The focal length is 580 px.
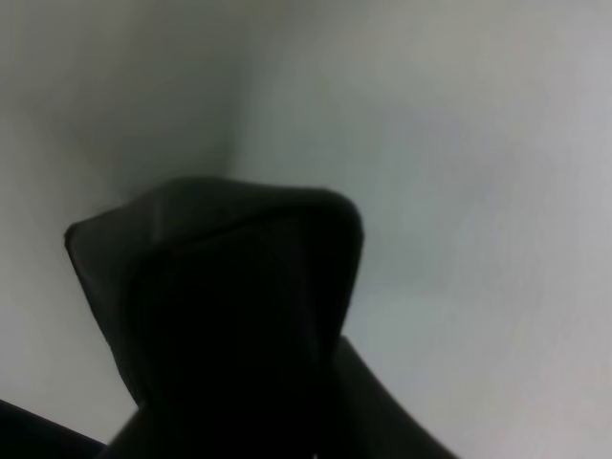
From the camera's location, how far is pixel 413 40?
0.565 feet

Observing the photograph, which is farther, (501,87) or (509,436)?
(509,436)

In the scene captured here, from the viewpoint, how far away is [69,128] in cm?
23.2

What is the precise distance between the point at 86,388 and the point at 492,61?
0.274 meters

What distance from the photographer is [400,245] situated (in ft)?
0.693

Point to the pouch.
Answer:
(230, 316)

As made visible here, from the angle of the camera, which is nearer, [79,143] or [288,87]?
[288,87]

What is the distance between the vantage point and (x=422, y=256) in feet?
0.692

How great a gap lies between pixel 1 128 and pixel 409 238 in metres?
0.172

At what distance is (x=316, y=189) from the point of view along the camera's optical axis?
0.209m

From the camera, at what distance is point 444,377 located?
239mm

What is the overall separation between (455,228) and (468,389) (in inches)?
2.99

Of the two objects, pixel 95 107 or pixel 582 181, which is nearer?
pixel 582 181

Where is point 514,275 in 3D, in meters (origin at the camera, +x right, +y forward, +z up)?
(0.070, 0.203, -0.012)

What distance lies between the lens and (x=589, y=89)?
0.164 m

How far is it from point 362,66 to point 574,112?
63 millimetres

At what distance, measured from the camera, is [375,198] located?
0.670ft

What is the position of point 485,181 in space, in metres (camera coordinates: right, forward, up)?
(0.055, 0.188, 0.019)
